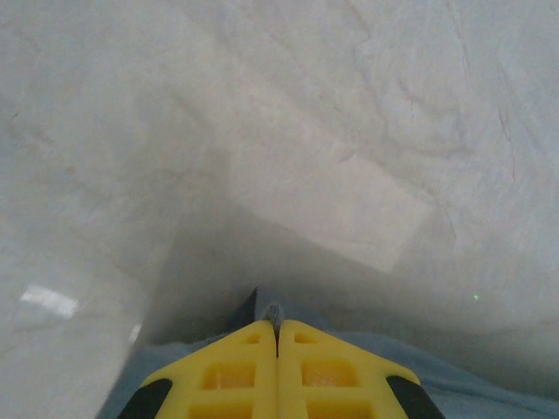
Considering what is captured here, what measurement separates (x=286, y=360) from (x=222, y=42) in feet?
0.453

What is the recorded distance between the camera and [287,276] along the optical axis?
0.637 feet

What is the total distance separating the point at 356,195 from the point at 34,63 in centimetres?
16.2

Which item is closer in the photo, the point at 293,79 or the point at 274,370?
the point at 274,370

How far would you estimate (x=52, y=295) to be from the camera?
0.534ft

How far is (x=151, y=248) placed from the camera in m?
0.169

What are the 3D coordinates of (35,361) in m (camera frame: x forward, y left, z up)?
(0.169, 0.119, -0.075)

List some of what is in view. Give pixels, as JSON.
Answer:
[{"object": "t-shirt", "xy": [471, 384]}]

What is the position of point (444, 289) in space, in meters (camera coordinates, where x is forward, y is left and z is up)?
(0.230, -0.114, -0.053)

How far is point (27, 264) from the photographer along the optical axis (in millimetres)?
156

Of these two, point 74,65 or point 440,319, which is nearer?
point 74,65

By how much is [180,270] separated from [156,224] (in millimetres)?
27

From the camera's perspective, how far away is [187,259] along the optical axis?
0.578ft

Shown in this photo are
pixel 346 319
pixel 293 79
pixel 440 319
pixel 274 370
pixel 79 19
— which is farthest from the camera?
pixel 440 319

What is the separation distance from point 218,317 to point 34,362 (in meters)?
0.092

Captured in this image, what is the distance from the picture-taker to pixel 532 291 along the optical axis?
0.255 m

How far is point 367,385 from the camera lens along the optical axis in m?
0.061

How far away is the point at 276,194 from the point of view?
180mm
